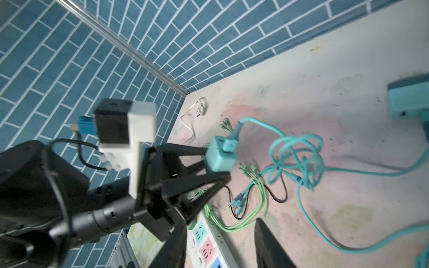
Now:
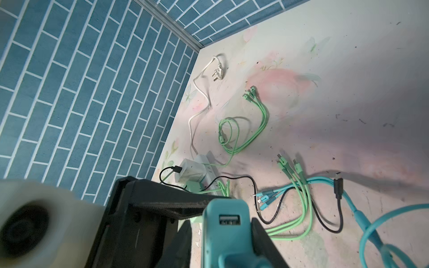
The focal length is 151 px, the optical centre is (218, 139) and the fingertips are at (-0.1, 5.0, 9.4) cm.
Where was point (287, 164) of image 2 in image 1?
[246, 168]
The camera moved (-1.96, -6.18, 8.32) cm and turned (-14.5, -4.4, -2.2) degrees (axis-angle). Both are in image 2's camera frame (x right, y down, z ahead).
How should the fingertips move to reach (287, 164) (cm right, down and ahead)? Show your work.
In image 1: (246, 168)
Lens distortion: small
Corrected for the turn = (246, 168) rotated by (14.5, 4.4, 2.2) degrees = (257, 131)
Disparity in y = 131 − 164 = -33 px
Pixels from centre = 131 − 139 = -8 px
Depth = (focal length × move down − pixels from centre × move ahead) ÷ disparity = (151 × (-6.18) − (-8) × 8.32) ÷ (-33) = (-933.18 − (-66.56)) ÷ (-33) = -866.62 ÷ (-33) = 26.3 cm
Right of the camera ≈ 11.9 cm
Down from the camera ≈ 3.9 cm
Offset = (right, down, depth) − fingertips = (11.9, 3.9, 26.3) − (-0.1, 5.0, 9.4) = (12.0, -1.1, 16.9) cm
Between the fingers? no
